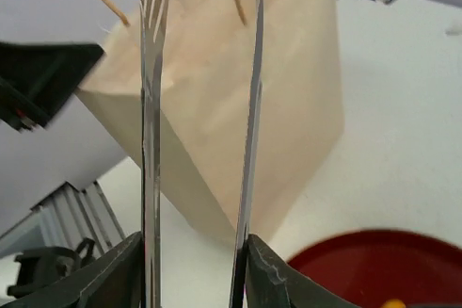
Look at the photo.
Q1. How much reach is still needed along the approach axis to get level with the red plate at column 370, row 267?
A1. 14.1 cm.

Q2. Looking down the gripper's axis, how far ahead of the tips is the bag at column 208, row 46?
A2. 20.5 cm.

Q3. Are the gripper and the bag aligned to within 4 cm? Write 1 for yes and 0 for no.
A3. 1

